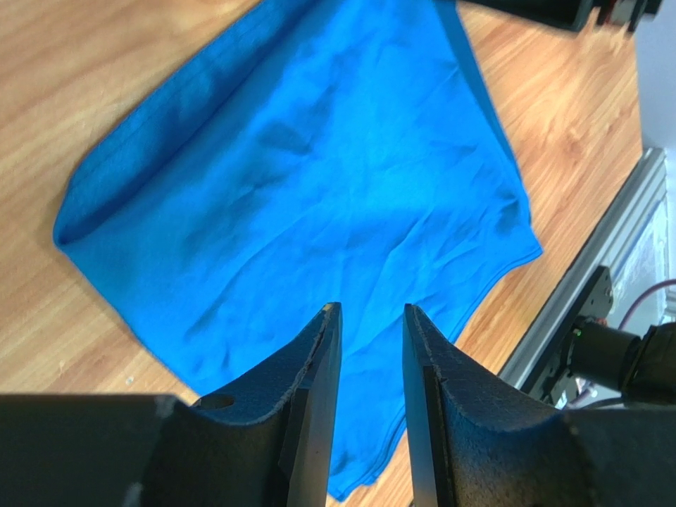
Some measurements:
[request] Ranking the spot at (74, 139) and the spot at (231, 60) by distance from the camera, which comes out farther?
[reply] the spot at (231, 60)
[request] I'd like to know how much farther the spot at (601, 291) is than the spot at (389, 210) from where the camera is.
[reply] about 22.4 centimetres
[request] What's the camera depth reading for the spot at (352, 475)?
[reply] about 30.2 centimetres
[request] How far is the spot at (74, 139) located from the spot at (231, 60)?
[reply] about 7.0 centimetres
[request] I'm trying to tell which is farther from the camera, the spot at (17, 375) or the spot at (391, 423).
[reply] the spot at (391, 423)
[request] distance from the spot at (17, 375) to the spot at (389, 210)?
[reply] about 19.5 centimetres
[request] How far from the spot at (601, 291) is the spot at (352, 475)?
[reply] about 37.2 centimetres
